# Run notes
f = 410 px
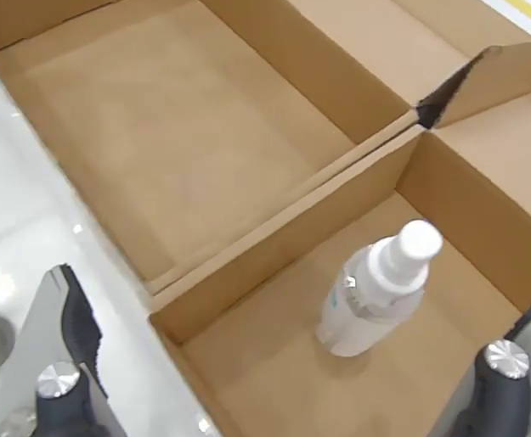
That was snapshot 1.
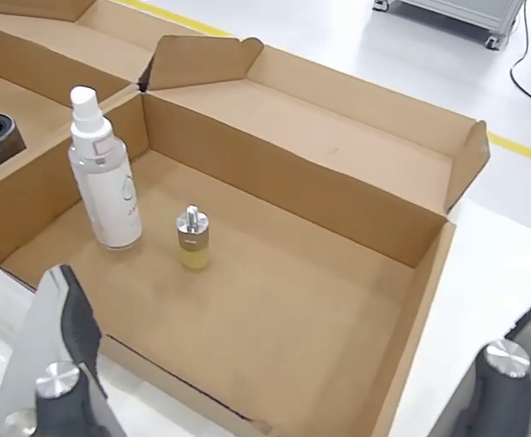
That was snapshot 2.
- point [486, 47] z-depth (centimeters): 243.2
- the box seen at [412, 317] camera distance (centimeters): 26.7
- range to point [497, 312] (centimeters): 34.6
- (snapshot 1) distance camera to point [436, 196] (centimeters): 28.7
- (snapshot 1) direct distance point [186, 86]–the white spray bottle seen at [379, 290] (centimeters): 27.5
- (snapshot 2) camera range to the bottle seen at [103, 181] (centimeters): 31.2
